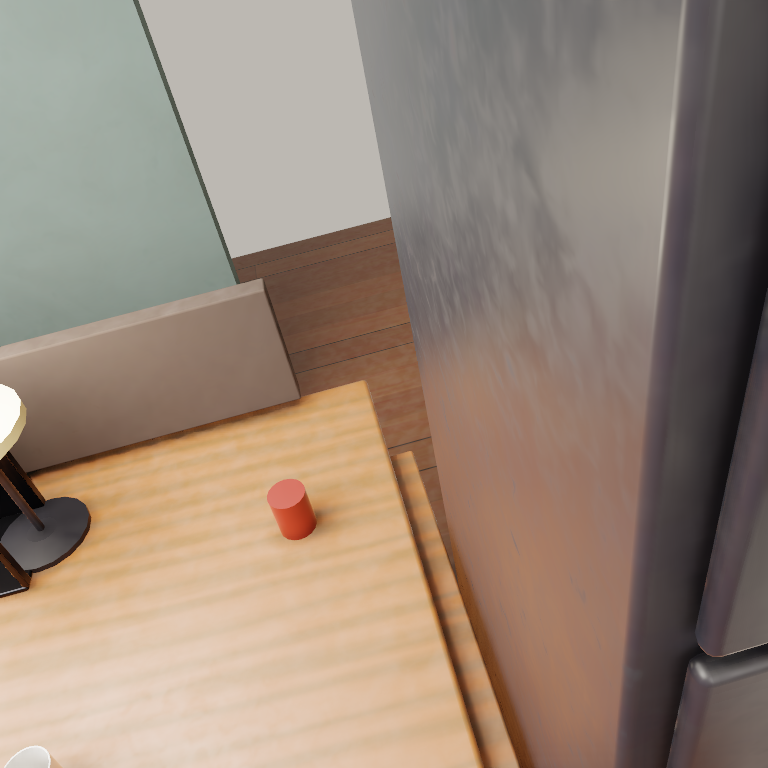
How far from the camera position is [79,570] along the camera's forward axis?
131.9 centimetres

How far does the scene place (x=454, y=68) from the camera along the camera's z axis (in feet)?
1.376

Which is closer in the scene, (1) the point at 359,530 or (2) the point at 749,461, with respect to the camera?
(2) the point at 749,461

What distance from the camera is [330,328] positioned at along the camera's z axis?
3079 millimetres

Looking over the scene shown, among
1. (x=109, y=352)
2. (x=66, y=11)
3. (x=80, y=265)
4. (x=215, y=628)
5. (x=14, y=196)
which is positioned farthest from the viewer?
(x=80, y=265)

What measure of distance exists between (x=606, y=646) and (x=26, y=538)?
50.07 inches

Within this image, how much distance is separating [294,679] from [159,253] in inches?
55.91

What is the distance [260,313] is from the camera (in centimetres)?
139.9

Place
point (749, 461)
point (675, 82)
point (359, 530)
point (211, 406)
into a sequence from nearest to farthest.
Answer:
1. point (675, 82)
2. point (749, 461)
3. point (359, 530)
4. point (211, 406)

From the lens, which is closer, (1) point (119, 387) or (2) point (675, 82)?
(2) point (675, 82)

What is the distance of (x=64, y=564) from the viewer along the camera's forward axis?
1337 millimetres

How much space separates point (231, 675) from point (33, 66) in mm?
1521

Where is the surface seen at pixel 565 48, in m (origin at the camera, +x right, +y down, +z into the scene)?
(0.067, -0.124, 0.260)

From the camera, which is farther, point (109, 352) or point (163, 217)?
point (163, 217)

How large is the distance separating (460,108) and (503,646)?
0.764 meters

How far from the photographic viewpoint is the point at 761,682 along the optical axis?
0.389m

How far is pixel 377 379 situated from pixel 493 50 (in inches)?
95.44

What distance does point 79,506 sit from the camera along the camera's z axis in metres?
1.429

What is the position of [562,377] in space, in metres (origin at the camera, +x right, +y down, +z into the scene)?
(0.094, -0.003, 0.372)

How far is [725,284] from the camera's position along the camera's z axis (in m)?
0.236

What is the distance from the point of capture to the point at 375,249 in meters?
3.534

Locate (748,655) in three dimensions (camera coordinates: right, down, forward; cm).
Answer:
(19.8, 14.8, 38.3)

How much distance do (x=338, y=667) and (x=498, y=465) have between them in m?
0.605
